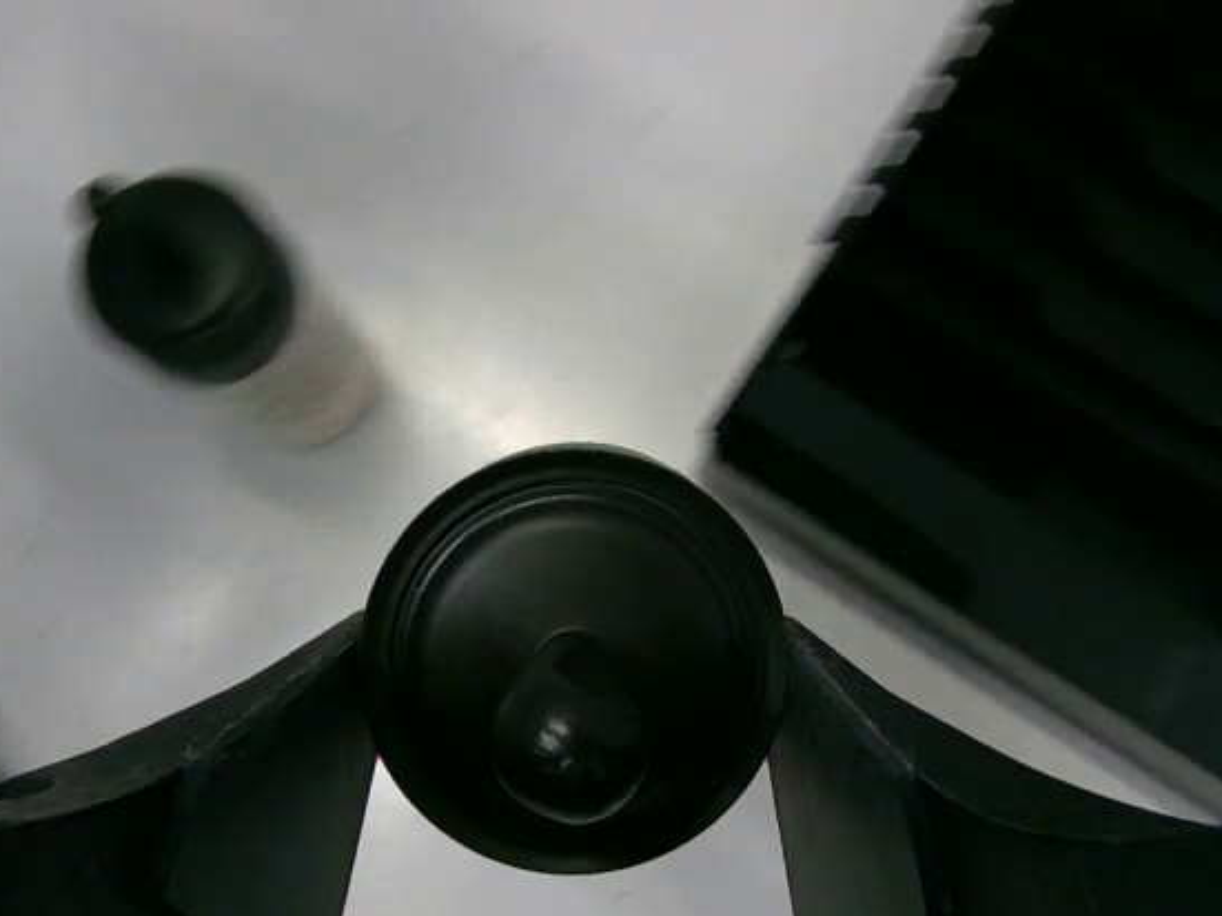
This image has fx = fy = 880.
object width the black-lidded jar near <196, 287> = 0.052 metres
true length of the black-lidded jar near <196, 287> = 0.116 metres
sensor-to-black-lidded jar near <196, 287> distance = 0.250 metres
